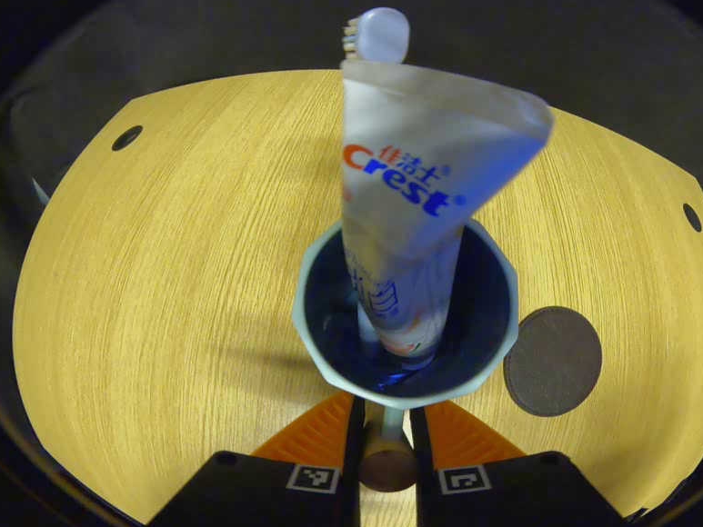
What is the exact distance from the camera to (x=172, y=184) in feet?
0.80

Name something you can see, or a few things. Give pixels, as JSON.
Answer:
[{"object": "white toothpaste tube", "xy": [414, 197]}]

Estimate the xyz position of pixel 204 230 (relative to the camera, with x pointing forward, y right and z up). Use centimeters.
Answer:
(22.0, -12.4, 3.2)

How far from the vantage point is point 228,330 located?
18.9cm

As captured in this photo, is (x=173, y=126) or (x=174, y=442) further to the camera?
(x=173, y=126)

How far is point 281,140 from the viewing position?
254 mm

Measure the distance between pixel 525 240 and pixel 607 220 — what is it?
0.12 metres

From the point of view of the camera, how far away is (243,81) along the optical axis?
0.32m

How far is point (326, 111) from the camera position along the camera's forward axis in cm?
27.0

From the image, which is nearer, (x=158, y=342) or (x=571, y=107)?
(x=158, y=342)

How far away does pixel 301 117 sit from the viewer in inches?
10.52

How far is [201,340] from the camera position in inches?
7.36

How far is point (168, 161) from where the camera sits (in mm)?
257

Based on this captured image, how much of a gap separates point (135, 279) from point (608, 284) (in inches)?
16.66

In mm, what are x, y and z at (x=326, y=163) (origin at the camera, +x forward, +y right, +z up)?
(240, -23, 99)

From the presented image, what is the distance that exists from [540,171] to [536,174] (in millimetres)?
11

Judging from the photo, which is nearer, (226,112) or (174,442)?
(174,442)

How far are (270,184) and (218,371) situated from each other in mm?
171
